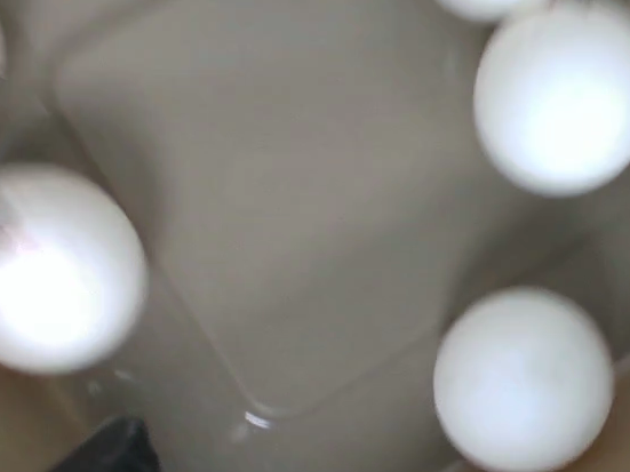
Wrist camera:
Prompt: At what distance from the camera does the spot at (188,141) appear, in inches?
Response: Seen from the camera, the spot at (188,141) lies at a depth of 9.9 inches.

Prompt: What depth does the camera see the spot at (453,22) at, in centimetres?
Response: In this image, the depth of the spot at (453,22) is roughly 25.0 centimetres.

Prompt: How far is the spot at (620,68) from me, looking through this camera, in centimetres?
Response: The distance from the camera to the spot at (620,68) is 21.7 centimetres.

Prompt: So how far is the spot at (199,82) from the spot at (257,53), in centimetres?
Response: The spot at (257,53) lies at a distance from the spot at (199,82) of about 1.6 centimetres.

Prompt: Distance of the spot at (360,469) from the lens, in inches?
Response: Seen from the camera, the spot at (360,469) lies at a depth of 10.1 inches.

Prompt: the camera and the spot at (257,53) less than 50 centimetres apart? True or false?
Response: True.

